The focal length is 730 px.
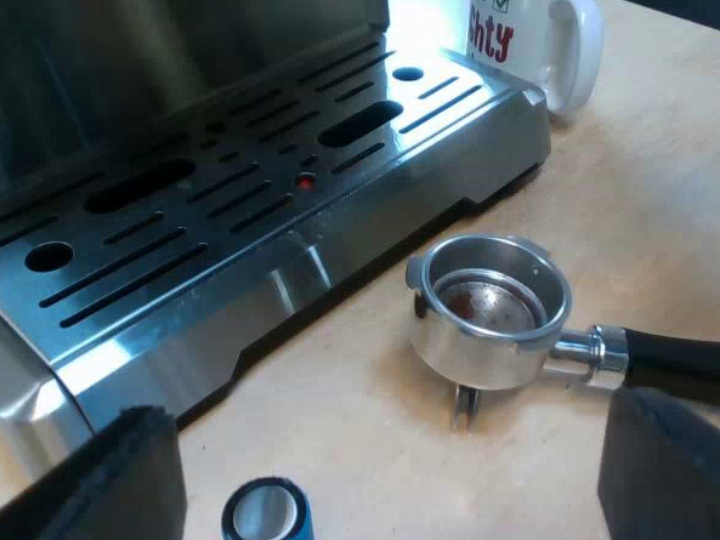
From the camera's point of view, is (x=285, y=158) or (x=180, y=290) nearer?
(x=180, y=290)

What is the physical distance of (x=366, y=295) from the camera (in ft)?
1.22

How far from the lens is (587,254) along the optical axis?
39.4cm

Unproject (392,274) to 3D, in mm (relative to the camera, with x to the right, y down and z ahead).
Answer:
(17, 3, 383)

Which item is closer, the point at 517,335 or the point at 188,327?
the point at 517,335

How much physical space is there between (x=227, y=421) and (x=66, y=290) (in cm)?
8.5

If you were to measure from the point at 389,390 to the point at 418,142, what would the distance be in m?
0.13

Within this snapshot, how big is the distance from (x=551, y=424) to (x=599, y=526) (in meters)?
0.05

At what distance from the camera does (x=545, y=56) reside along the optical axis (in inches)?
18.77

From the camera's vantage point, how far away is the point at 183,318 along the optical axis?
0.948ft

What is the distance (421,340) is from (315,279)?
0.07 metres

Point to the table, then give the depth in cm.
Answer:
(653, 198), 43.0 cm

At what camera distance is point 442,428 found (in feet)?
1.02

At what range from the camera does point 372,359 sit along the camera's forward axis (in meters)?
0.34

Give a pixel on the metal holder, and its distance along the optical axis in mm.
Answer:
(489, 307), 301 mm

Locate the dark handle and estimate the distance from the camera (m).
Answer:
(690,362), 0.293 m

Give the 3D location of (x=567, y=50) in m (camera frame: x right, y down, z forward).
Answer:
(0.127, -0.135, 0.457)

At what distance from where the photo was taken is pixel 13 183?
1.129ft

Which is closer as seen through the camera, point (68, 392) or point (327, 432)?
point (68, 392)

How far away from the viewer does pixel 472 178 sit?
1.276 feet
